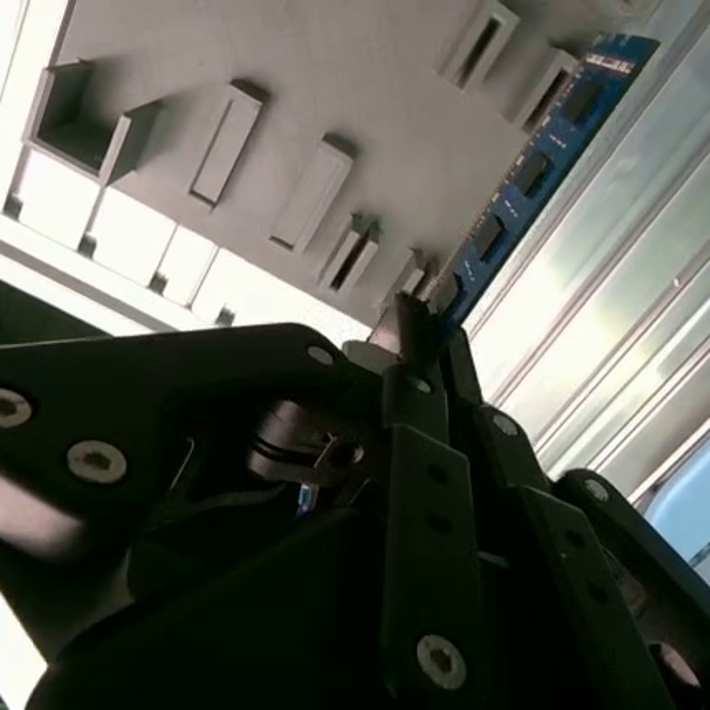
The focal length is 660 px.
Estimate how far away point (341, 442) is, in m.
0.11
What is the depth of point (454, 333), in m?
0.15
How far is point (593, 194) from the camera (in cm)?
32.3
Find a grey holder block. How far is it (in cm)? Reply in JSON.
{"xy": [242, 100], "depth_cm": 28.8}
